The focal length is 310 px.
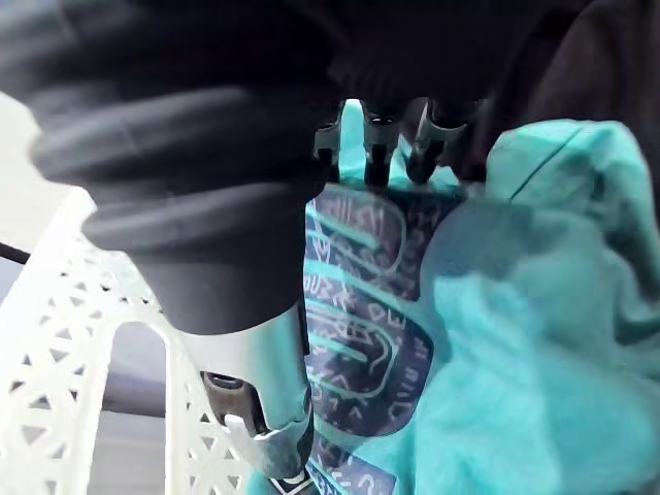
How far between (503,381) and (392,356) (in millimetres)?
38

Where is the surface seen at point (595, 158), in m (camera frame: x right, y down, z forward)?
(0.111, -0.041, 0.125)

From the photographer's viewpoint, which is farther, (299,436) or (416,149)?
(416,149)

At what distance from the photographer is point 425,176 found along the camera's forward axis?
15.2cm

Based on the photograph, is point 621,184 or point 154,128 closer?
point 154,128

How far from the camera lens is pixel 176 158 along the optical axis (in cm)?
4.7

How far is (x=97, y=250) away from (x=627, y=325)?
0.673 feet

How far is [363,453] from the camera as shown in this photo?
0.115 m

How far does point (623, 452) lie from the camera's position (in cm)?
9.0

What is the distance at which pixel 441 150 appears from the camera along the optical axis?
13.6cm

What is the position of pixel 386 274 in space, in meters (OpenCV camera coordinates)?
(0.029, 0.007, 0.141)

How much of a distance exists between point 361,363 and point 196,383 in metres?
0.068

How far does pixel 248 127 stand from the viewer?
0.047 metres

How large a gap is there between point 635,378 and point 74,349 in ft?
0.628

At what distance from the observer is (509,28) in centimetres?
6.4

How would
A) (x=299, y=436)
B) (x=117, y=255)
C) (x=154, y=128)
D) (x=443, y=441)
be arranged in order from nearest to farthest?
(x=154, y=128) < (x=299, y=436) < (x=443, y=441) < (x=117, y=255)

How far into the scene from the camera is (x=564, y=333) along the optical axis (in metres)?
0.112

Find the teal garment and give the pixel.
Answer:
(516, 362)
